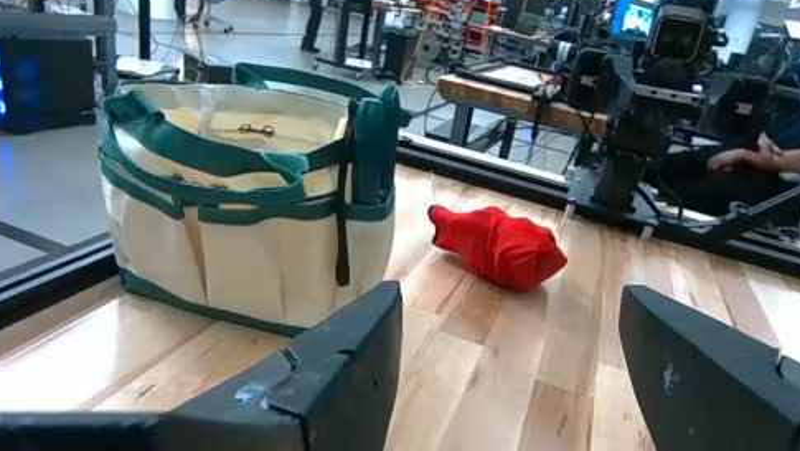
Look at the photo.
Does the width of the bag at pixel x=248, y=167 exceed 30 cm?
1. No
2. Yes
1
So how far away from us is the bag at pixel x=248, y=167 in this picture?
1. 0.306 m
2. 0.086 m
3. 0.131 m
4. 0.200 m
1
